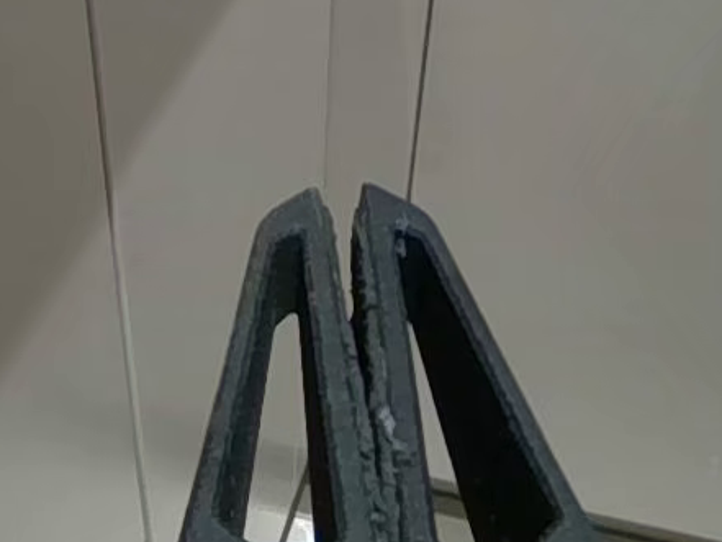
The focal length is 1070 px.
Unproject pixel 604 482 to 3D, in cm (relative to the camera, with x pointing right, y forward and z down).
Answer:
(21.7, 99.5, 19.4)

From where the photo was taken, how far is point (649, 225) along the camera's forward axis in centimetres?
80.6

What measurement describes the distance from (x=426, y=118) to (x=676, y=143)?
174 mm

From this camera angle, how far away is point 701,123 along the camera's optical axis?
74.9cm

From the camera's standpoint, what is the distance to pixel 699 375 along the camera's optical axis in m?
0.889

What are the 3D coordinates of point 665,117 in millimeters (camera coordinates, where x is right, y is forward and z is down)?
(204, 752, -105)

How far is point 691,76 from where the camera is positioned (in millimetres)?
730

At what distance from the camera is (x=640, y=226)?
808 millimetres

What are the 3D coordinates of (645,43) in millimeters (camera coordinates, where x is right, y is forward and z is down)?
(184, 722, -149)

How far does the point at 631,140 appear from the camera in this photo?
30.21 inches

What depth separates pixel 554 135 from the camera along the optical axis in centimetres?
77.8

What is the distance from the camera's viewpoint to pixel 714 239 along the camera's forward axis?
80.4 cm

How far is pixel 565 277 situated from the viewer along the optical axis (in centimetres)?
85.0
